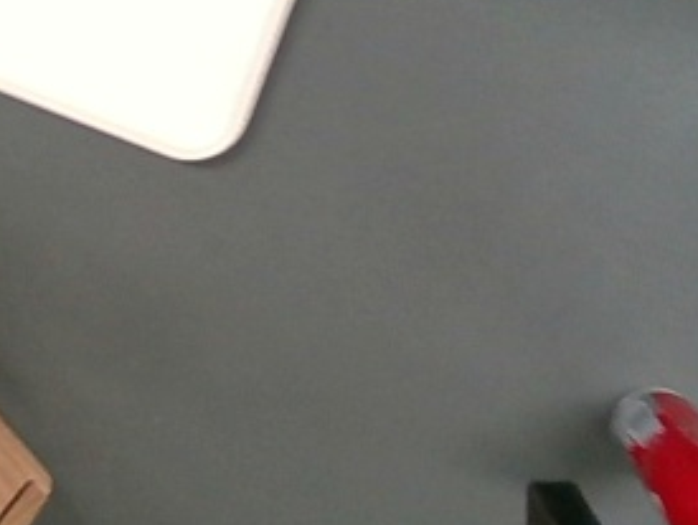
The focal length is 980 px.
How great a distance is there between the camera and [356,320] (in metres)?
0.602

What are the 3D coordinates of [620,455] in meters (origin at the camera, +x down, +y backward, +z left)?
(0.116, -0.623, -0.165)

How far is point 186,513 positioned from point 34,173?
234 millimetres

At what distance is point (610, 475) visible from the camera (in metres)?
0.625

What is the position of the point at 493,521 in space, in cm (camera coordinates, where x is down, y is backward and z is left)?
(15.9, -63.2, -8.9)

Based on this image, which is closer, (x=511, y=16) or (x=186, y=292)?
(x=511, y=16)

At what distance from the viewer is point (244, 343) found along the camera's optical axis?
60.6 centimetres

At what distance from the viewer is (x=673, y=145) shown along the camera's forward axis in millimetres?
579

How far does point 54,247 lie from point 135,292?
2.24 inches

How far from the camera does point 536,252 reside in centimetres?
59.3

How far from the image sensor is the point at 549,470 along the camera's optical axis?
2.049 feet

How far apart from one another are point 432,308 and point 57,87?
10.30 inches

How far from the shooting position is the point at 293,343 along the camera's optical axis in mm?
606

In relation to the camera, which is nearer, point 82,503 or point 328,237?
point 328,237

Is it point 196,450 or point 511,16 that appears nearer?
point 511,16

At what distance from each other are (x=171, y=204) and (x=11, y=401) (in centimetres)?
16.4

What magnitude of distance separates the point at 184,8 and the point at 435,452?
31.0cm

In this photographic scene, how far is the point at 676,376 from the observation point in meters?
0.611

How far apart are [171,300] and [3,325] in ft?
0.351

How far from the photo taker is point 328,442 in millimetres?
620

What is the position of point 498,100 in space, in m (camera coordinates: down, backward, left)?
(-0.096, -0.572, -0.087)
